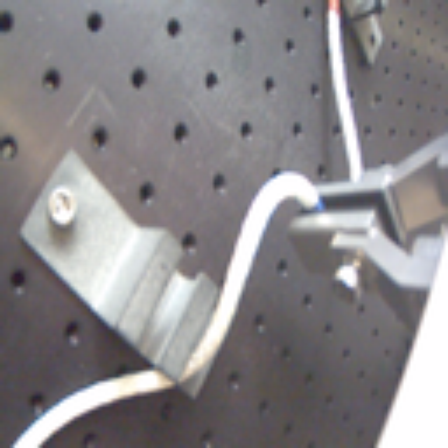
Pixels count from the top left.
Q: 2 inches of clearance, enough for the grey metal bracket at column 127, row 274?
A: yes
